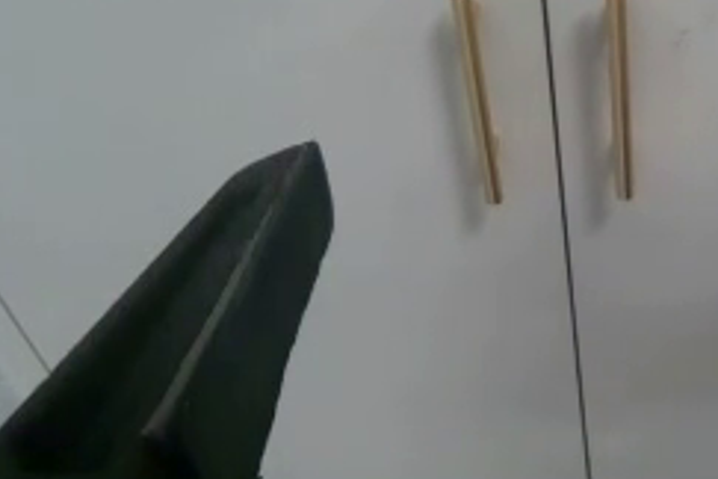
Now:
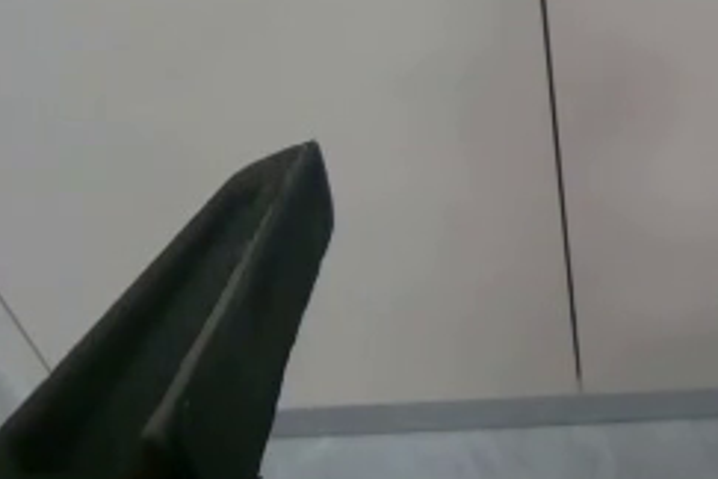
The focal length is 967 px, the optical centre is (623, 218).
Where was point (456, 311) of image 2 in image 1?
out of view
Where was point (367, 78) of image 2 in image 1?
[428, 328]
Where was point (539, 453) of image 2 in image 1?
out of view
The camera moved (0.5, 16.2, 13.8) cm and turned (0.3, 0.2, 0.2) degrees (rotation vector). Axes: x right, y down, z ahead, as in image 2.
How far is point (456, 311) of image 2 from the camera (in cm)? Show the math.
Match in image 1: out of view, so can't triangulate
Depth by eye ≈ 68.6 cm
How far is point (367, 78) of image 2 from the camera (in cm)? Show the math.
Match in image 1: (428, 328)
Lens distortion: small
Corrected for the turn = (428, 328) rotated by (-0.3, -0.2, -0.2) degrees = (425, 334)
Disparity in y = 334 − 78 = 256 px
Pixels from centre = 334 − 218 = 116 px
Depth = (focal length × move down − pixels from centre × move ahead) / disparity = (967 × 16.2 − 116 × 13.8) / 256 = (15665.4 − 1600.8) / 256 = 14064.6 / 256 = 54.9 cm
